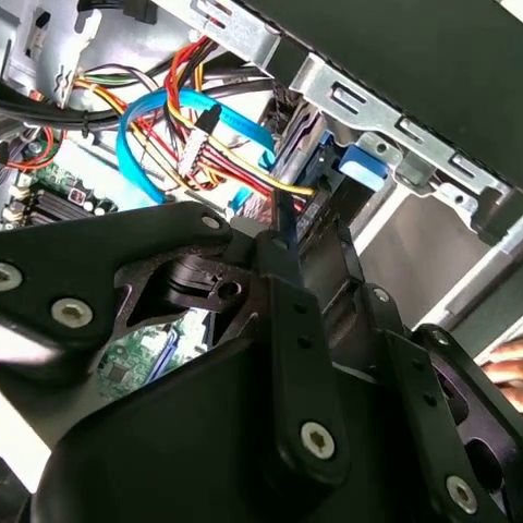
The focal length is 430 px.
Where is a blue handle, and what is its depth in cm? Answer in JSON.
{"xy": [360, 165], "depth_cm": 15.1}
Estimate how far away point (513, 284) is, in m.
0.16
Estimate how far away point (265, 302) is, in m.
0.10
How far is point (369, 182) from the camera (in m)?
0.16
